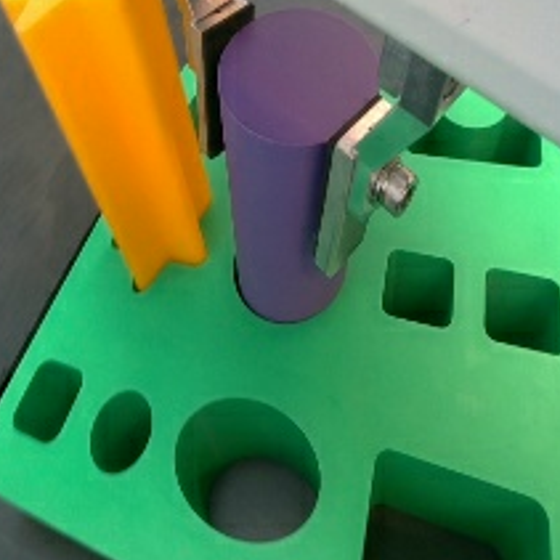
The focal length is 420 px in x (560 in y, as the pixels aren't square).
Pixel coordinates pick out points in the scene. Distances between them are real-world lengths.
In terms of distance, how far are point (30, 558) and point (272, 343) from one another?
0.145 m

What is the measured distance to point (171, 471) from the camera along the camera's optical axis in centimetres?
15.5

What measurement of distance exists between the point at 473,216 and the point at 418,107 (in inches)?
4.34

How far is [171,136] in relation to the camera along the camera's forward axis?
166 millimetres

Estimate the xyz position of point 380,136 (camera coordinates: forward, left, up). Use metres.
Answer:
(0.108, -0.026, 0.028)

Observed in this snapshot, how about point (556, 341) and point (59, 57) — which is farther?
point (556, 341)

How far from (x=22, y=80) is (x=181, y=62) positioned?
0.139 metres

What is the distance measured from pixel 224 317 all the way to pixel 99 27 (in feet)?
0.323

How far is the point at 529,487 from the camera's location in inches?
5.49

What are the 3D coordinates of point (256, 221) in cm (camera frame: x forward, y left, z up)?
(14.4, 0.8, 1.5)

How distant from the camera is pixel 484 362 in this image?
6.33 inches

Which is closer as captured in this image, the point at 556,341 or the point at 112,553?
the point at 112,553

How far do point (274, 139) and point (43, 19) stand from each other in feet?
0.259

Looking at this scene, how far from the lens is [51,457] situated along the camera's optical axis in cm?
16.3

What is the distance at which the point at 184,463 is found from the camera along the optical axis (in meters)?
0.166

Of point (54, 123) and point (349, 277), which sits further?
point (54, 123)

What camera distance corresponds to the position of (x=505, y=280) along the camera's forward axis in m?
0.181

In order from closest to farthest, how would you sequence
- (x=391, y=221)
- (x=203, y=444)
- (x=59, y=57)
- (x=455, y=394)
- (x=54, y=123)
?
1. (x=59, y=57)
2. (x=455, y=394)
3. (x=203, y=444)
4. (x=391, y=221)
5. (x=54, y=123)

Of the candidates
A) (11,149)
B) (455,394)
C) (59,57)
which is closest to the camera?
(59,57)

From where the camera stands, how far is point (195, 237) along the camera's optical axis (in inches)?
7.62

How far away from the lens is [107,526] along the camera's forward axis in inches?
5.84

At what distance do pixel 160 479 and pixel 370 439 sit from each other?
79mm

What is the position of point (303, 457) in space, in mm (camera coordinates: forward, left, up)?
(175, -10, -56)
